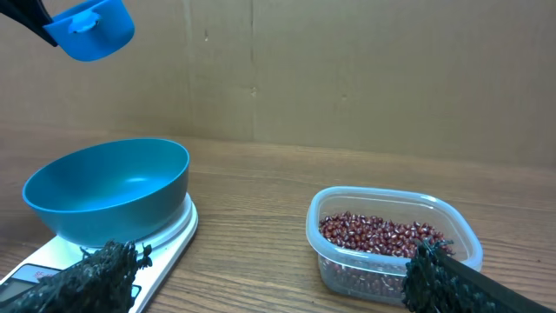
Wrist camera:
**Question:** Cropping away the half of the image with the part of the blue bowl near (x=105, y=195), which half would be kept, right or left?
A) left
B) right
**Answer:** B)

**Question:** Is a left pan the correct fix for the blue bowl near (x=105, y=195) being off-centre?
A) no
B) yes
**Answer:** B)

